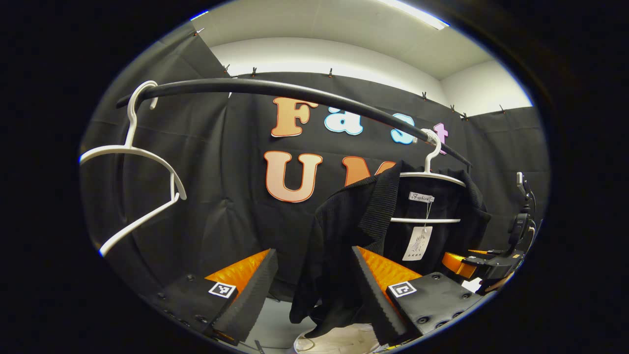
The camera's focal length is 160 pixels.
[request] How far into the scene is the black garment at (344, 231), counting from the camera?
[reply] About 26.5 cm.
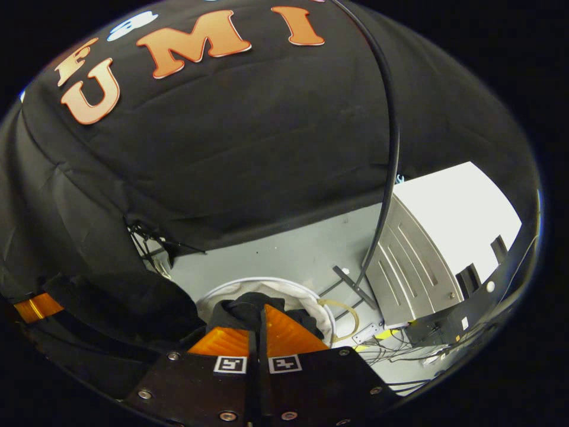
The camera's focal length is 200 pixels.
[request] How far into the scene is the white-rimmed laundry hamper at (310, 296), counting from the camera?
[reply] About 45.8 cm.
